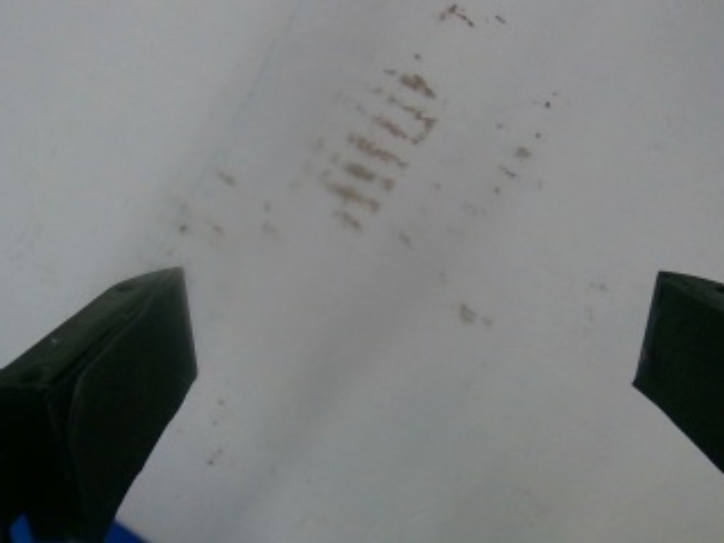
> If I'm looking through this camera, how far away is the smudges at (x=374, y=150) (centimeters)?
~21.6 cm.
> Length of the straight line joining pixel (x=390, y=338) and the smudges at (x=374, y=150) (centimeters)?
~8.4 cm.
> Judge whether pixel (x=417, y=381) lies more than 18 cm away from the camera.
Yep.
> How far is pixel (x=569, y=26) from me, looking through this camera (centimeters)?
~20.4 cm.
